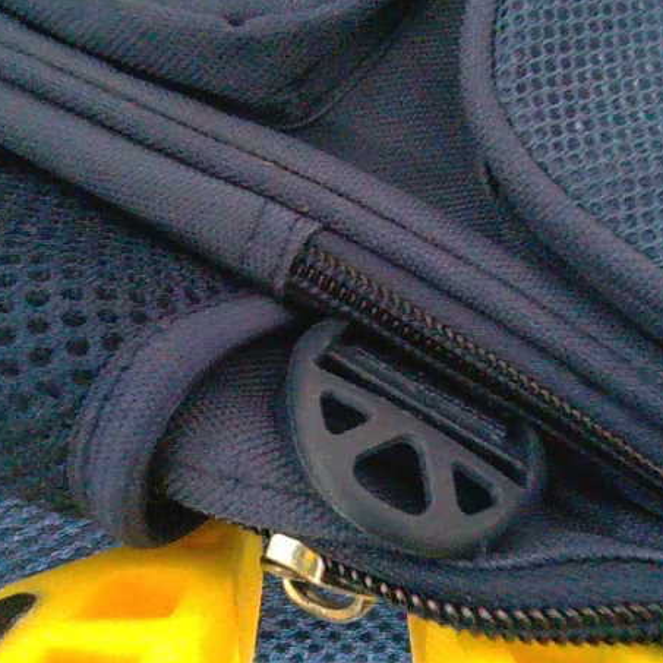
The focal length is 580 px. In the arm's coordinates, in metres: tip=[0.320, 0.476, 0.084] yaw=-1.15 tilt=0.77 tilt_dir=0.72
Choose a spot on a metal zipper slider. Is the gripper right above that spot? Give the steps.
Metal zipper slider: pixel (289, 558)
Going straight down, the gripper lands at: (335, 540)
Offset right in the image ≈ 0.002 m
Offset up in the image ≈ 0.000 m
Image right, in the arm's axes = (cos(yaw), sin(yaw)) = (cos(-1.15), sin(-1.15)) = (0.408, -0.913)
Image up, in the arm's axes = (-sin(yaw), cos(yaw)) = (0.913, 0.408)
Move = offset right × image right + offset up × image up = 0.002 × (0.408, -0.913) + 0.000 × (0.913, 0.408) = (0.001, -0.002) m
Goal = tip + move = (0.320, 0.476) + (0.001, -0.002) = (0.321, 0.474) m
Distance to move = √(0.001² + (-0.002)²) = 0.002 m
Lined up (within 0.02 m)? 0.002 < 0.02, so yes
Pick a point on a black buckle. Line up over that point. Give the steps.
Black buckle: pixel (431, 473)
Going straight down, the gripper lands at: (335, 540)
Offset right in the image ≈ 0.019 m
Offset up in the image ≈ 0.010 m
Image right, in the arm's axes = (cos(yaw), sin(yaw)) = (cos(-1.15), sin(-1.15)) = (0.408, -0.913)
Image up, in the arm's axes = (-sin(yaw), cos(yaw)) = (0.913, 0.408)
Move = offset right × image right + offset up × image up = 0.019 × (0.408, -0.913) + 0.010 × (0.913, 0.408) = (0.017, -0.013) m
Goal = tip + move = (0.320, 0.476) + (0.017, -0.013) = (0.337, 0.463) m
Distance to move = √(0.017² + (-0.013)²) = 0.021 m
Lined up before moving (within 0.02 m)? 0.021 ≥ 0.02, so no
